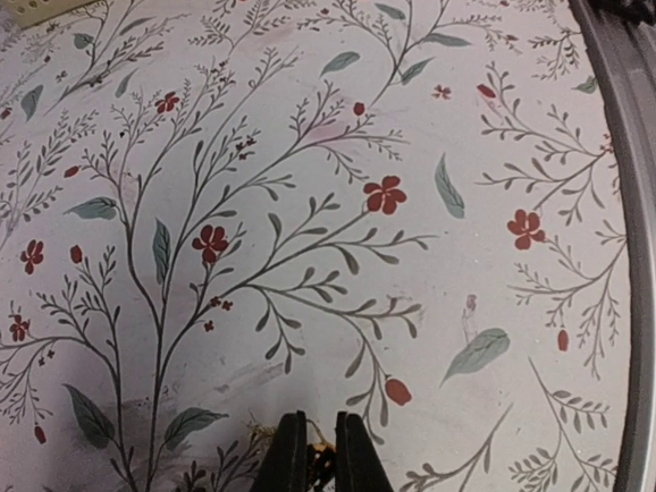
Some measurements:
- What depth would a depth sensor at the camera report for pixel (151, 228)? Measure in cm.
- 15.4cm
- Compute the norm of the vector from pixel (81, 95) to pixel (205, 105). Measure in cm.
- 9.1cm
- depth check: pixel (81, 95) vs pixel (455, 354), which is farther
- pixel (81, 95)
- how far is it pixel (151, 228) to pixel (76, 44)
Measure in cm.
- 18.3cm
- what depth is pixel (610, 426) at
Measure in cm.
- 11.7cm
- So is pixel (205, 105) further from the camera than 40cm, would you say?
- no
